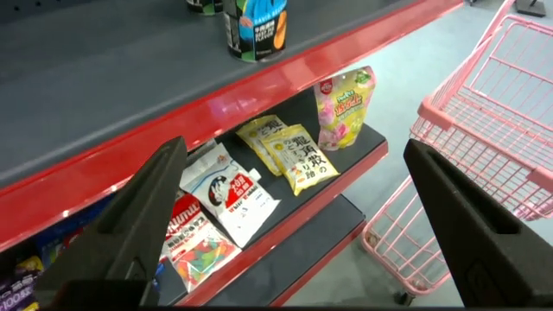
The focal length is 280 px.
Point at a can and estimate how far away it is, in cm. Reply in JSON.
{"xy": [254, 16], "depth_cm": 26.2}
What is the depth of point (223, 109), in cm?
28.1
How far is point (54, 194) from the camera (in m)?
0.217
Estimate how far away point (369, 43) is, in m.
0.386
